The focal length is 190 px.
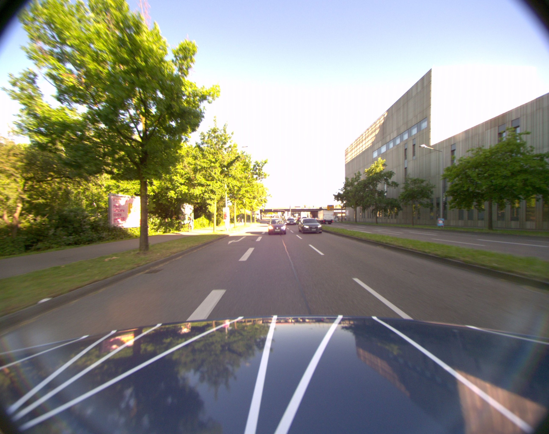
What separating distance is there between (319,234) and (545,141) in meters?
25.0

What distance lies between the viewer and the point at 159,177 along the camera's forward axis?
27.8 ft

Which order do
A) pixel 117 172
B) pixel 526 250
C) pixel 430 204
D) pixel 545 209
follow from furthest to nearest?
pixel 430 204 > pixel 545 209 > pixel 526 250 > pixel 117 172

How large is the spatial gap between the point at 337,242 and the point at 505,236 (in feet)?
51.2

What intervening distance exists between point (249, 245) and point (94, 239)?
34.5 ft

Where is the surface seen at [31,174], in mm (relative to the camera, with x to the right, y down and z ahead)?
(-11706, -2140, 9251)

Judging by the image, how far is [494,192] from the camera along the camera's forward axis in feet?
59.2

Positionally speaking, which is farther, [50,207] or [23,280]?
[50,207]

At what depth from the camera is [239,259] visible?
792 centimetres

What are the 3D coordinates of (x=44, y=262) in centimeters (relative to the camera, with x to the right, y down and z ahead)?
(-879, 163, 732)

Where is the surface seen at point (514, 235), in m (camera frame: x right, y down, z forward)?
(19.04, 1.29, 15.38)

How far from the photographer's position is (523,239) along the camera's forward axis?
13801 mm

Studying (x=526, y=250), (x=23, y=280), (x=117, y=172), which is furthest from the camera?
(x=526, y=250)

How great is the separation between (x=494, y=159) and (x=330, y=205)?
53.5 meters

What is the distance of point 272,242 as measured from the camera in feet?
42.9

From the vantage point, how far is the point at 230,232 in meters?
21.4

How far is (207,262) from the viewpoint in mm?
7597

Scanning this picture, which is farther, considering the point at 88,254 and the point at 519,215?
the point at 519,215

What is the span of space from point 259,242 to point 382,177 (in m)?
31.0

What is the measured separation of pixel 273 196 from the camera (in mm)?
48421

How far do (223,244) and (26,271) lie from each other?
7998 mm

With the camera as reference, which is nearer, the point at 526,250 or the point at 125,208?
the point at 526,250

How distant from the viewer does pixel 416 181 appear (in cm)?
2782
